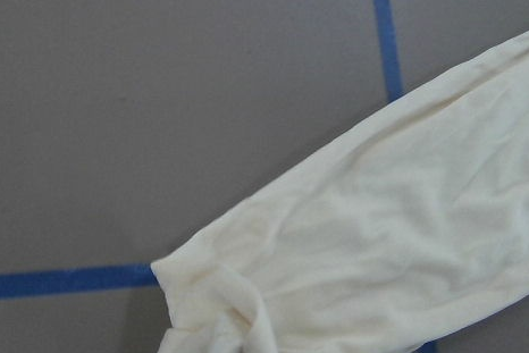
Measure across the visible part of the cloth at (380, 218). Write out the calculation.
Actual size ≈ 10.5 cm
Endpoints: (337, 137), (443, 335)
Apparent size = √((443 − 337)² + (335 − 137)²) = 225 px
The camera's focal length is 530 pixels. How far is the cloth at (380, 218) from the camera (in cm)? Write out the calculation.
Distance = focal length × actual size / apparent size = 530 × 10.5 / 225 = 24.7 cm
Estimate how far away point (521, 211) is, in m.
0.274
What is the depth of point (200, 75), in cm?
26.1
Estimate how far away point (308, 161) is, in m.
0.253
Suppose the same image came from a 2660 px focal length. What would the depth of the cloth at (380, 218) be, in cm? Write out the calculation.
Distance = focal length × actual size / apparent size = 2660 × 10.5 / 225 = 124.1 cm
